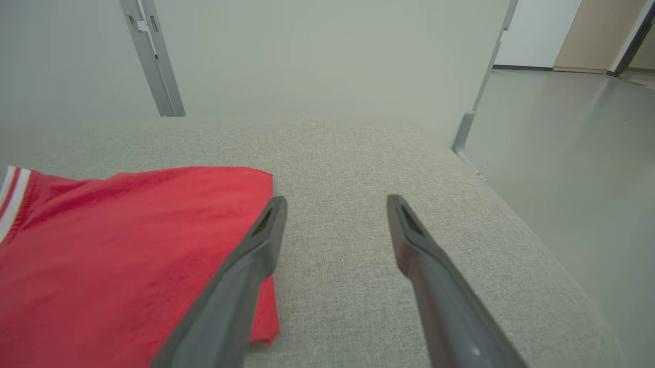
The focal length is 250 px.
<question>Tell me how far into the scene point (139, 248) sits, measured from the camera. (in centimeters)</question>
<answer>17.2cm</answer>
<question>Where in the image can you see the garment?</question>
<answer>(128, 240)</answer>
